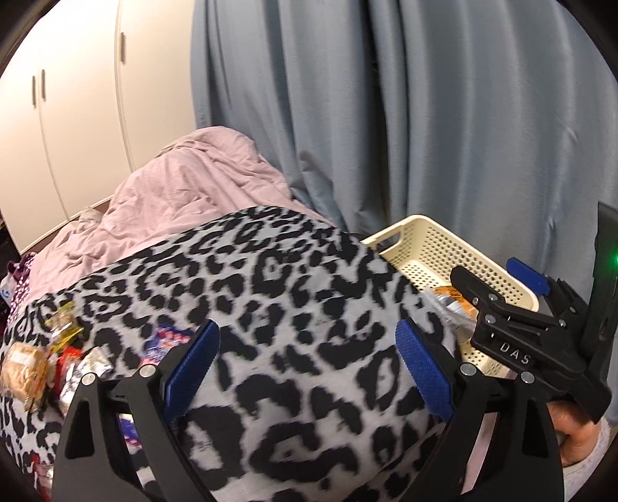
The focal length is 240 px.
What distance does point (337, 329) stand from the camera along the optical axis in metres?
0.210

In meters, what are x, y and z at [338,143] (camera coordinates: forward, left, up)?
(0.445, -0.062, 0.226)

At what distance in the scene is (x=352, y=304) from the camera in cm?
23.3

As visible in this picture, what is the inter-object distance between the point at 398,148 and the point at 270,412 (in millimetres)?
440

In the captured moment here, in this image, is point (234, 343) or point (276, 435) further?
point (234, 343)

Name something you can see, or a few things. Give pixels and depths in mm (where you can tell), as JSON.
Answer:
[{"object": "orange packet", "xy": [450, 291]}, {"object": "rumpled pink duvet", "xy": [185, 181], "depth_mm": 662}, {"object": "cream perforated basket", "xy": [432, 251], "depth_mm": 420}, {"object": "grey-blue curtain", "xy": [425, 116], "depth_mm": 309}, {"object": "leopard-print blanket", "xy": [270, 293], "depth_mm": 243}]

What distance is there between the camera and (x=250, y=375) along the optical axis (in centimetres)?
17.5

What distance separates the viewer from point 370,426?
0.140m

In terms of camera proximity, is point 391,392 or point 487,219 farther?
point 487,219

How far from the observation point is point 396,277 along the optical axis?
265 millimetres

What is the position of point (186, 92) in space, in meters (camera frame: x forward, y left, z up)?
(0.867, 0.606, 0.808)

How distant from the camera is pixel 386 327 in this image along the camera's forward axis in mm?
209

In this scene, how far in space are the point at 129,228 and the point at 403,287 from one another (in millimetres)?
785

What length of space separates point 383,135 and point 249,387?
1.549 ft

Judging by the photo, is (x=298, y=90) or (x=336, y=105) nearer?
(x=336, y=105)

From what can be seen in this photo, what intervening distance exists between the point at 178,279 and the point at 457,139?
49.3 centimetres

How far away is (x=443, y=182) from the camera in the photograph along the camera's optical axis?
0.387 m

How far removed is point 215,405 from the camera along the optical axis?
15.1cm
